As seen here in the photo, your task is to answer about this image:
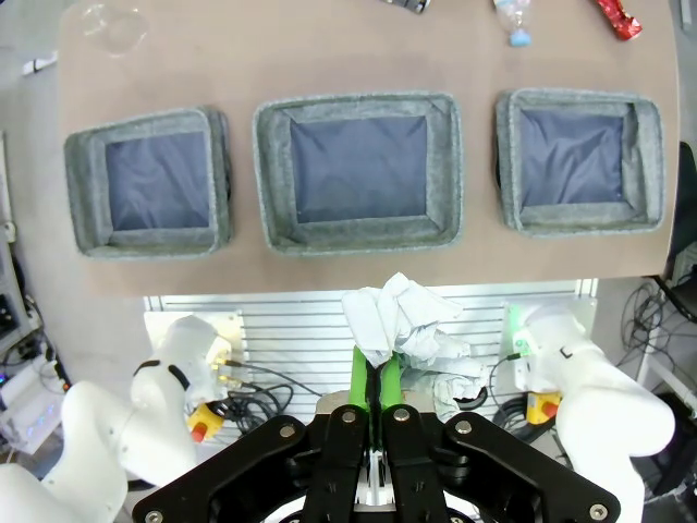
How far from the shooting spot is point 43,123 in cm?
142.0

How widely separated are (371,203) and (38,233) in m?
1.97

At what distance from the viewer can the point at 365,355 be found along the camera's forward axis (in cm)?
13.2

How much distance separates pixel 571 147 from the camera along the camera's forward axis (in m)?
0.57

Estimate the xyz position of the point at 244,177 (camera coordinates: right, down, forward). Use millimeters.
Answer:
(-176, -146, 608)

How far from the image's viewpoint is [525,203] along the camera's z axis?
1.962 ft

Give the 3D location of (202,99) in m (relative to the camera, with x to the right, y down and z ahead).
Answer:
(-0.246, -0.273, 0.568)

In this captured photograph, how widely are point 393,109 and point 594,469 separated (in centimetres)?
61.6

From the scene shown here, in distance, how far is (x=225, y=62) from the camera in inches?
21.57

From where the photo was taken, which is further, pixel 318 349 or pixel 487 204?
pixel 318 349

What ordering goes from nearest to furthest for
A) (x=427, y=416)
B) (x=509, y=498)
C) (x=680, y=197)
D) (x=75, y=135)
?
(x=509, y=498) → (x=427, y=416) → (x=75, y=135) → (x=680, y=197)

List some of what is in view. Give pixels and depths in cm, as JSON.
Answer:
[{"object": "wad", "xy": [399, 321], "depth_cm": 13.6}]

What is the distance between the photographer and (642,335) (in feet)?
5.44

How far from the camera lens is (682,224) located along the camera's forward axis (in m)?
1.07

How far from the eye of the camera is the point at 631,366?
172.5cm

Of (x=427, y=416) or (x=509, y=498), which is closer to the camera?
(x=509, y=498)

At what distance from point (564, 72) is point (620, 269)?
0.38 meters

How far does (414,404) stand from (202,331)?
0.81m
